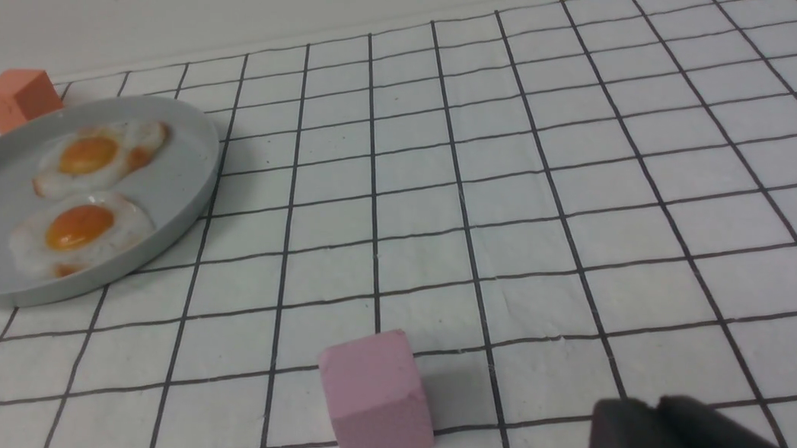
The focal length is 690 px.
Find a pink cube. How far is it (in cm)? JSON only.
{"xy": [368, 369], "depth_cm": 25.2}
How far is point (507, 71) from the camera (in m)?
0.461
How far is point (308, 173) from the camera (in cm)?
41.4
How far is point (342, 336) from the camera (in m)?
0.317
